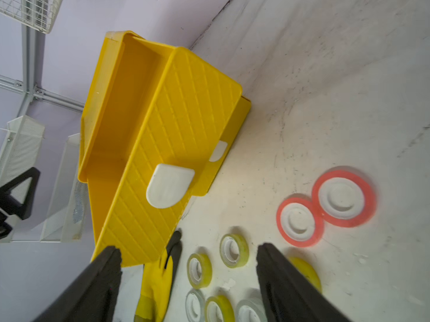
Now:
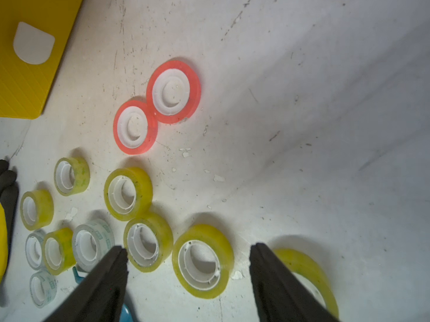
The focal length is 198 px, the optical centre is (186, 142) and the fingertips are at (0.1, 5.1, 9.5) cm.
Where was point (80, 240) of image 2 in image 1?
[243, 315]
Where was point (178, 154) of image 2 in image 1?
[353, 259]
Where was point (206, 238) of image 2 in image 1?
out of view
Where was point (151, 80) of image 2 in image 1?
[316, 183]
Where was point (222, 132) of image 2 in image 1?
[412, 248]
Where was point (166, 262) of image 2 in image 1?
out of view
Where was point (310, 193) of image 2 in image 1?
out of view
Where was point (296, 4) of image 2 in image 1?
out of view
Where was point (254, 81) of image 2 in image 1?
out of view
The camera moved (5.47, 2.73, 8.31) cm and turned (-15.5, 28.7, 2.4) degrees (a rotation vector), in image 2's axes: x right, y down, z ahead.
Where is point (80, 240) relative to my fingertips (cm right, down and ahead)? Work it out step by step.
Same point in image 1: (243, 315)
Lens distortion: small
Without the rotation = (243, 315) rotated by (15.5, -28.7, -2.4) degrees = (145, 235)
Parallax in x = 145 − 80 = 65 px
Pixels from centre = 145 − 186 = -41 px
Depth = (focal length × move right − pixels from centre × move ahead) ÷ parallax = (198 × 5.47 − (-41) × 8.31) ÷ 65 = (1083.06 − (-340.71)) ÷ 65 = 1423.77 ÷ 65 = 21.9 cm
Right of the camera ≈ -11.8 cm
Down from the camera ≈ 10.2 cm
From the fingertips = (right, down, depth) − fingertips = (-11.8, 10.2, 21.9) − (0.1, 5.1, 9.5) = (-11.9, 5.1, 12.4) cm
Between the fingers? no
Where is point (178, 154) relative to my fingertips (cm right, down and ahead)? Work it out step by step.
Same point in image 1: (353, 259)
Lens distortion: small
Without the rotation = (353, 259) rotated by (15.5, -28.7, -2.4) degrees = (221, 175)
Parallax in x = 221 − 178 = 43 px
Pixels from centre = 221 − 186 = 35 px
Depth = (focal length × move right − pixels from centre × move ahead) ÷ parallax = (198 × 5.47 − 35 × 8.31) ÷ 43 = (1083.06 − 290.85) ÷ 43 = 792.21 ÷ 43 = 18.4 cm
Right of the camera = (x − centre x) × depth ÷ focal length = (178 − 186) × 18.4 ÷ 198 = -0.7 cm
Down from the camera = (y − centre y) × depth ÷ focal length = (154 − 142) × 18.4 ÷ 198 = 1.1 cm
From the fingertips = (right, down, depth) − fingertips = (-0.7, 1.1, 18.4) − (0.1, 5.1, 9.5) = (-0.8, -4.0, 8.9) cm
Between the fingers? no
